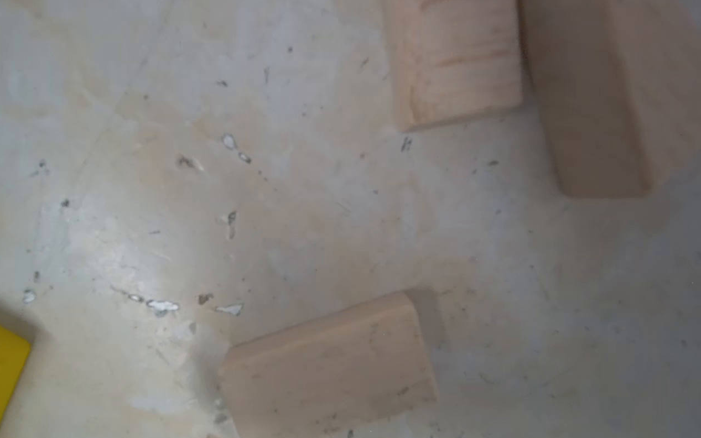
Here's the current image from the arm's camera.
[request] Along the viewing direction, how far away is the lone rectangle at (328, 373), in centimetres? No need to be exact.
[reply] 10 cm
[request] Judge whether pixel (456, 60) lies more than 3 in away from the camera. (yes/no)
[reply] yes
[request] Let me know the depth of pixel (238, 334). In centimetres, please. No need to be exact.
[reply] 11 cm
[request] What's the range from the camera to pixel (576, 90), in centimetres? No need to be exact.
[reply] 10 cm
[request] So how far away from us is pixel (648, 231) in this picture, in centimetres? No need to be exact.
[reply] 12 cm
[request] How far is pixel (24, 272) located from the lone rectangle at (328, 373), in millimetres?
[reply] 97 mm
